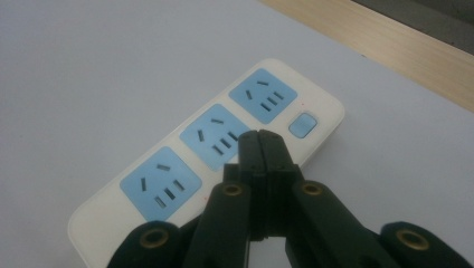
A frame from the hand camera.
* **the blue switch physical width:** 1 centimetre.
